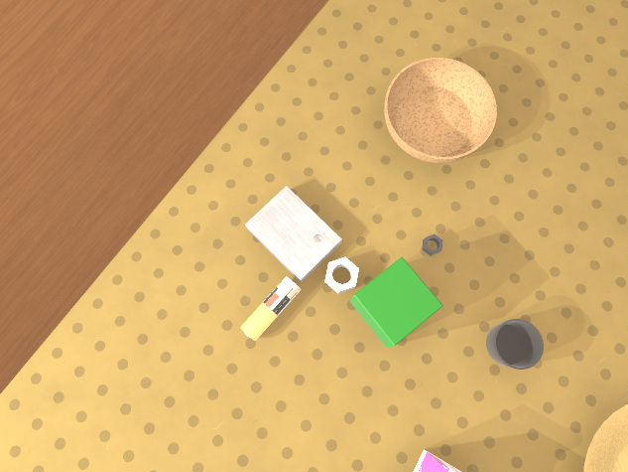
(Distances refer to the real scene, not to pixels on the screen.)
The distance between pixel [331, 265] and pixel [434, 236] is 4 inches.
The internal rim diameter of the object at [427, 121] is 5 inches.
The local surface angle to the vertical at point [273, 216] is 90°.
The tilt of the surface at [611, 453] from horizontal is 26°.
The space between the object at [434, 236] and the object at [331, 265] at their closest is 3 inches.
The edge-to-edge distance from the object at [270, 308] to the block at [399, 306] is 2 inches.
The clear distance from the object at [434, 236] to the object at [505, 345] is 4 inches.
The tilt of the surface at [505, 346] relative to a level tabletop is 0°.
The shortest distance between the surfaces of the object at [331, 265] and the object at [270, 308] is 1 inch.
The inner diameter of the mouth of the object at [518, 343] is 2 inches.
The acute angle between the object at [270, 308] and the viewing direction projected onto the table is 44°.
